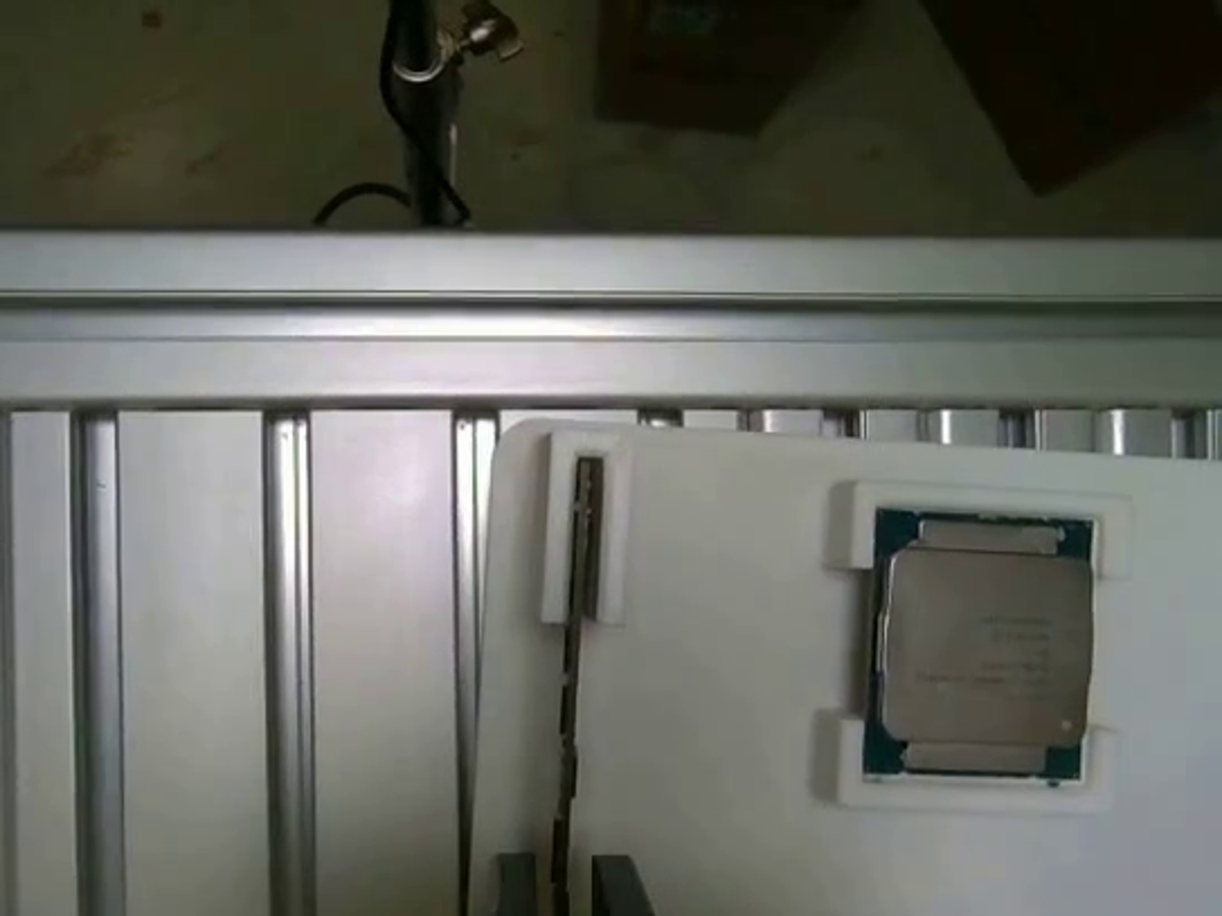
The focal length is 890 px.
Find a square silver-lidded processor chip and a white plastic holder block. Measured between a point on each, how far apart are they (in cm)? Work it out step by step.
Square silver-lidded processor chip: pixel (984, 658), depth ≈ 17.3 cm
White plastic holder block: pixel (570, 444), depth ≈ 15.9 cm
Gap across the image ≈ 9.2 cm
Depth gap = 17.3 − 15.9 = 1.4 cm
Distance = √(gap across the image² + depth gap²) = √(9.2² + 1.4²) = 9.3 cm
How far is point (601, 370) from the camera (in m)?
0.189
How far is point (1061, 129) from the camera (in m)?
1.019
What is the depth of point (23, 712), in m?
0.183
